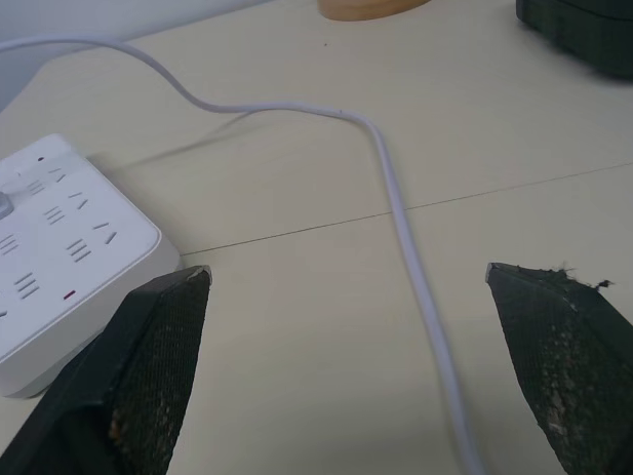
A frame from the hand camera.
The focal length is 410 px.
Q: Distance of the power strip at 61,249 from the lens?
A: ~7.8 in.
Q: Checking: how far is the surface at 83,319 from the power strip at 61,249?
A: ~1.9 in.
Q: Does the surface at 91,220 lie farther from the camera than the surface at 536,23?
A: Nope.
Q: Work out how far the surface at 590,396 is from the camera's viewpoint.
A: ~2.6 in.
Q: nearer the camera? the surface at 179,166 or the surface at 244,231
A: The surface at 244,231.
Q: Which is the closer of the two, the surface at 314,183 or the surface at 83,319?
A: The surface at 83,319.
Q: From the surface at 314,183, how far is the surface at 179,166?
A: ~4.2 in.
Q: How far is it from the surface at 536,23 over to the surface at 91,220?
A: ~13.4 in.
